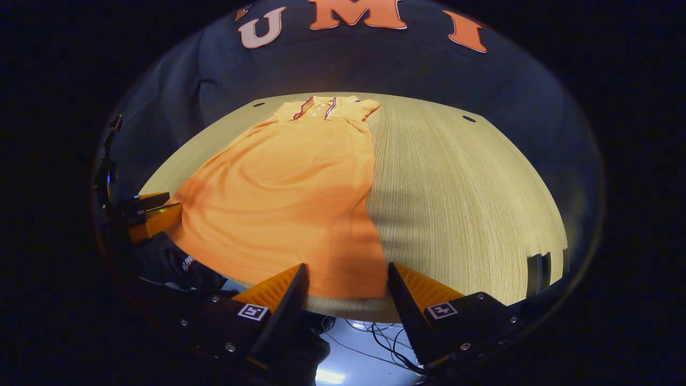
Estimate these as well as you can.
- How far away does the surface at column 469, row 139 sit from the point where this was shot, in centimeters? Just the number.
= 30.4
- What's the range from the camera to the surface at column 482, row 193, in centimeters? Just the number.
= 18.9
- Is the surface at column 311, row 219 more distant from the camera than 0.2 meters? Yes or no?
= no
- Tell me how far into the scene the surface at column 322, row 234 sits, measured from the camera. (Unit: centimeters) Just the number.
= 16.0
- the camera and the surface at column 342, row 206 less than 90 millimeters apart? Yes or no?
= no
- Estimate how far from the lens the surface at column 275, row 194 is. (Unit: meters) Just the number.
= 0.195
